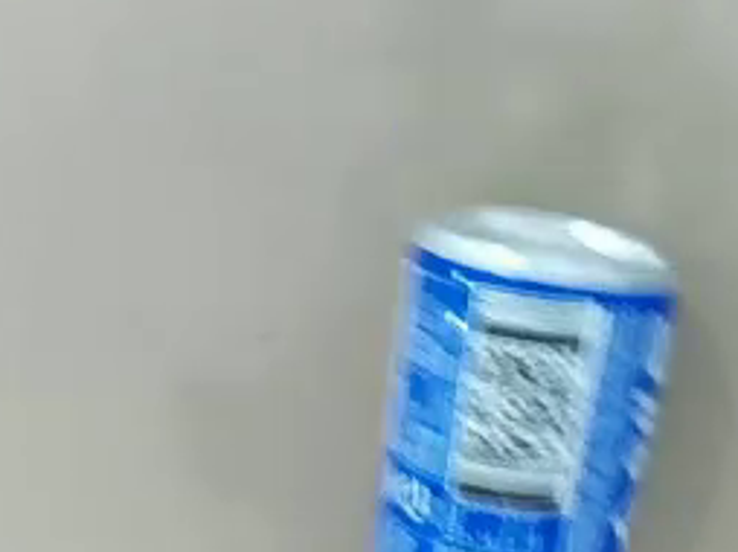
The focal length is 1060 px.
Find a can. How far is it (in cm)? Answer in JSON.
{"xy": [533, 350], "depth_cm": 18.3}
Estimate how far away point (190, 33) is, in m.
0.229
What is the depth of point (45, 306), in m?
0.245
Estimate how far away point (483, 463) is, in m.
0.188
